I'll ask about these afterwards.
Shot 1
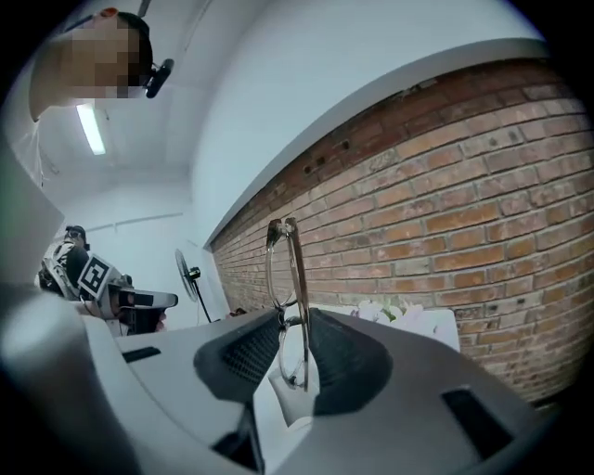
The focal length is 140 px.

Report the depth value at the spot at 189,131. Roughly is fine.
1499 millimeters

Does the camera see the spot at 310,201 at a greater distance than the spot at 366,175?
yes

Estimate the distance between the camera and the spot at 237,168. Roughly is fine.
743 millimeters

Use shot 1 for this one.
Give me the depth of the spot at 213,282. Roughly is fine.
2284 millimeters

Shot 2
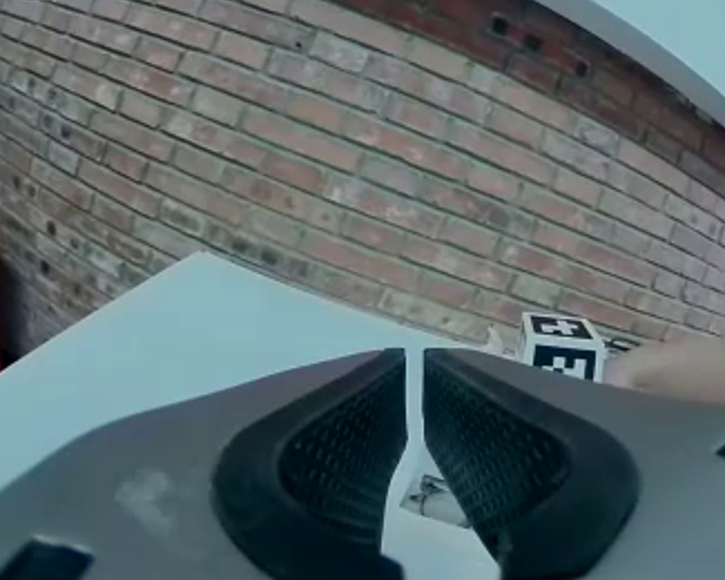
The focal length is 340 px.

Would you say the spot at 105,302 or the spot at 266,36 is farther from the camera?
the spot at 105,302

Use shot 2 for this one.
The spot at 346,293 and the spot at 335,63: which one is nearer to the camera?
the spot at 335,63

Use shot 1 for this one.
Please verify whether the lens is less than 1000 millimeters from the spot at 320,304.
yes

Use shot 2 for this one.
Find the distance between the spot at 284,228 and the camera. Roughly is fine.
645 millimeters

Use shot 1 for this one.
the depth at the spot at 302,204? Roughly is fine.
638 millimeters

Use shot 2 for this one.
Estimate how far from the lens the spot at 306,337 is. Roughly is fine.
561 millimeters

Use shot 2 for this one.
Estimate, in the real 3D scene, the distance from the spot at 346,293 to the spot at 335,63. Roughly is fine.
445 millimeters

